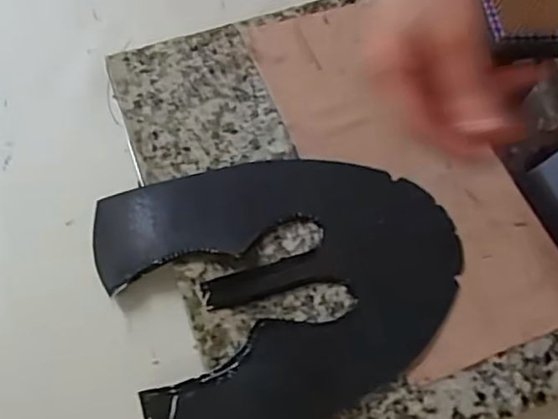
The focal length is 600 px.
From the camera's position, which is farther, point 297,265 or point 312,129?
point 312,129

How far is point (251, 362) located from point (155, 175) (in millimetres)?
165

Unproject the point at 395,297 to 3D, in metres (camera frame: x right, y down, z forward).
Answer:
(0.081, 0.062, 0.458)

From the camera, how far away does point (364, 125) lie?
52.2 centimetres

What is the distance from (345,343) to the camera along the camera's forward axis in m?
0.437

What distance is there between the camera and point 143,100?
508 millimetres

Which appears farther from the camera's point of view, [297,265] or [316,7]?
[316,7]

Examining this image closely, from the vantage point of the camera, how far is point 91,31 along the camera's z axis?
1.844 feet

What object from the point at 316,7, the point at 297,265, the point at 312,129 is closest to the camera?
the point at 297,265

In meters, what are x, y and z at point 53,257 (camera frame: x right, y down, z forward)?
(-0.182, 0.038, 0.464)

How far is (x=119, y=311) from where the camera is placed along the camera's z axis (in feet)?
1.475

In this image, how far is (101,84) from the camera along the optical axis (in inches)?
20.95

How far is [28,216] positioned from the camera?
18.76 inches

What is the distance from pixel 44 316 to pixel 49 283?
0.083 feet

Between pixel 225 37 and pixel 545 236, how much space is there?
0.310 metres

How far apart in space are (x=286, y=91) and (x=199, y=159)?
10.1 cm

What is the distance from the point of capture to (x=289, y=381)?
1.375 feet

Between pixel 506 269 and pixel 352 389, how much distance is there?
151mm

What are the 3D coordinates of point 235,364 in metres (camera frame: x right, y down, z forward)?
(-0.032, 0.105, 0.419)

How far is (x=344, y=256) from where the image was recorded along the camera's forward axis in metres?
0.467

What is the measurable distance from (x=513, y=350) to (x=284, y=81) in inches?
10.67

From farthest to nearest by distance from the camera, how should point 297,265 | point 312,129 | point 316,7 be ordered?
point 316,7
point 312,129
point 297,265
